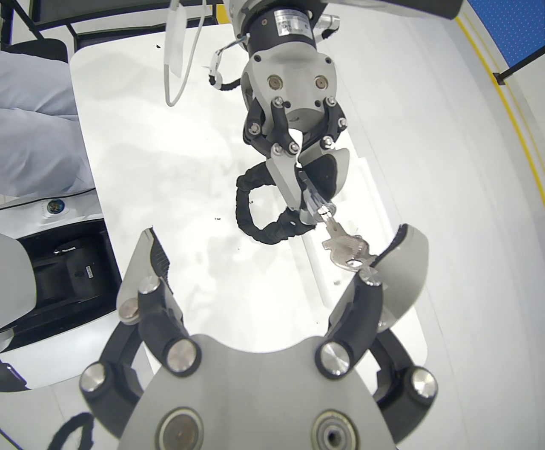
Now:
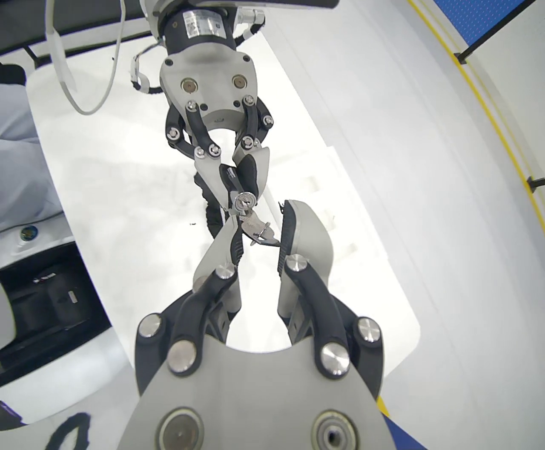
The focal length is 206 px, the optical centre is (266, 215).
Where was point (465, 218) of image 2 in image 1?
[484, 244]
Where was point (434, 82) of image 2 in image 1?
[469, 100]
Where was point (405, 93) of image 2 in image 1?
[439, 109]
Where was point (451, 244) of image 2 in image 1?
[466, 270]
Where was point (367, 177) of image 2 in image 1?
[389, 190]
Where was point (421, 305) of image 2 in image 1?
[427, 327]
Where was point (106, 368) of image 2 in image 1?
hidden
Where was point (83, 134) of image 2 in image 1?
[123, 118]
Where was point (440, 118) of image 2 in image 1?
[472, 138]
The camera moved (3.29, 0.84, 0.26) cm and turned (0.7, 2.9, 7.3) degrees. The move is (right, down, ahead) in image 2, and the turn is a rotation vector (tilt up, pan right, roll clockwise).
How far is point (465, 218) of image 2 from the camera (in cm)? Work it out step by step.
Same point in image 1: (484, 244)
Lens distortion: too large to triangulate
Estimated depth: about 145.3 cm
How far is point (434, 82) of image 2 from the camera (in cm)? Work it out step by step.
Same point in image 1: (469, 100)
Lens distortion: too large to triangulate
Estimated depth: about 168.5 cm
